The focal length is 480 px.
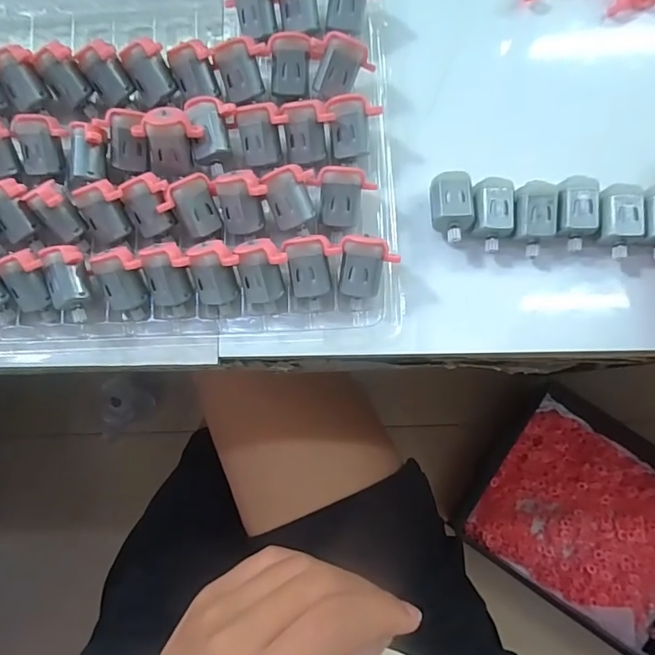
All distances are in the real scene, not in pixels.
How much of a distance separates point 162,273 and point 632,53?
27.0 cm

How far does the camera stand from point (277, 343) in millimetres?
238

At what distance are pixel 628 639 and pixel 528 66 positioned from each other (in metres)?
1.074

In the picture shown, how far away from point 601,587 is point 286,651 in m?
1.024

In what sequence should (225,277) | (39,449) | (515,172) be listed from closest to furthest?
1. (225,277)
2. (515,172)
3. (39,449)

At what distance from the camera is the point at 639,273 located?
25.0 centimetres

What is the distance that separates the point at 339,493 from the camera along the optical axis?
1.184 ft

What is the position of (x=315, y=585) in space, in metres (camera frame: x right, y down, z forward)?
(-0.005, 0.102, 0.182)

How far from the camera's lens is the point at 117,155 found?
0.779 feet

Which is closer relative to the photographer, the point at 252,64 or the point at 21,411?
the point at 252,64

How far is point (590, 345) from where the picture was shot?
0.811 feet

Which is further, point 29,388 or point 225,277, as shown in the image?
point 29,388

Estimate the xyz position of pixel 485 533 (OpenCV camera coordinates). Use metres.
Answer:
(0.306, 0.407, 0.941)

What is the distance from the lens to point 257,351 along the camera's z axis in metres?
0.237

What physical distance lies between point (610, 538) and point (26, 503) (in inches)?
49.24

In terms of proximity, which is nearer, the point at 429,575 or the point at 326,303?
the point at 326,303

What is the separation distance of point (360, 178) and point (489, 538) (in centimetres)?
90.9

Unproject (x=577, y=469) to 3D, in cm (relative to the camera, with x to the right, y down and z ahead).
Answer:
(49.1, 28.6, 97.7)

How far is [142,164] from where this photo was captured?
24.3cm

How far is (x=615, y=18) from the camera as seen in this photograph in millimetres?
284

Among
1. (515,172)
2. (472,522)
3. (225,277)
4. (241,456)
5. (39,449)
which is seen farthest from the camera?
(39,449)

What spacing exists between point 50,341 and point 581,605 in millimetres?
1072

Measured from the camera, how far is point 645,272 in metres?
0.250
